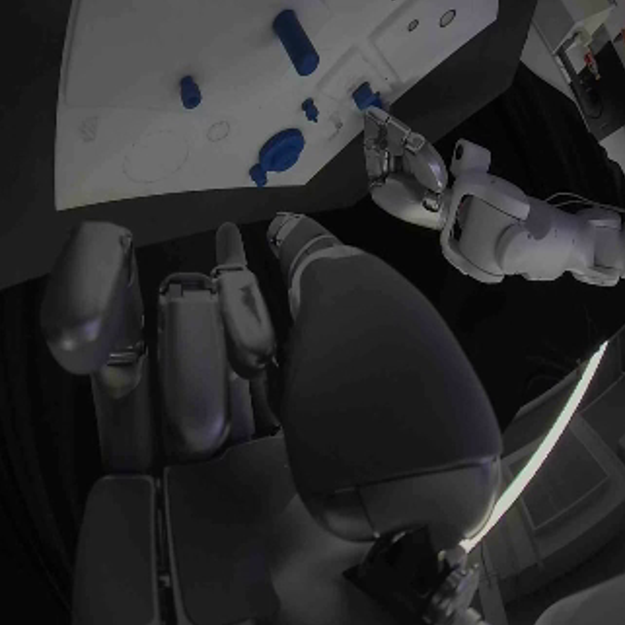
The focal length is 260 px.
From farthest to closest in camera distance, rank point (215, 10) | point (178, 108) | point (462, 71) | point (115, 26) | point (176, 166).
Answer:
1. point (462, 71)
2. point (176, 166)
3. point (178, 108)
4. point (215, 10)
5. point (115, 26)

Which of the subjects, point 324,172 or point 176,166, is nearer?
point 176,166

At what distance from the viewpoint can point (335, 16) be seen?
15.1cm

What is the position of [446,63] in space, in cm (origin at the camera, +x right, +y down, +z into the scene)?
(20.4, -28.5, 28.5)

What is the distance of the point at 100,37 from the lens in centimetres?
7.2

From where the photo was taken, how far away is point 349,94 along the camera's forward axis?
0.258 m

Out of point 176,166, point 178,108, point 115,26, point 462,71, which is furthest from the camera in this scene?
point 462,71

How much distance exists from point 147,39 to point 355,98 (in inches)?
9.13

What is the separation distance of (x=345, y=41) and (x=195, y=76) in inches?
5.36

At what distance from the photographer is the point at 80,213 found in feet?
0.605

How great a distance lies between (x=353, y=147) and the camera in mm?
414

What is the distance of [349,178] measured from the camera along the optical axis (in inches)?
21.93

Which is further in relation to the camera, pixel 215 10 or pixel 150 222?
pixel 150 222

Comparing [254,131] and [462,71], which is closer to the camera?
[254,131]

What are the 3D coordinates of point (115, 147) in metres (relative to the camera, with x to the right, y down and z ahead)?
(-0.153, -0.100, 0.151)

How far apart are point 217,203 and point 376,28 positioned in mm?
275

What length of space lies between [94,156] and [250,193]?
254 mm

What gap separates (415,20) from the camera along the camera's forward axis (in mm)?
178

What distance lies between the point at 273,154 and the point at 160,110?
16.0 centimetres

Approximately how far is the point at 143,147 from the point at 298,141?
17.7cm

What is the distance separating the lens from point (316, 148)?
0.353 metres

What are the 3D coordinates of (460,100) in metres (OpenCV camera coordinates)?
(0.328, -0.357, 0.441)

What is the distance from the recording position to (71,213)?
0.174 meters
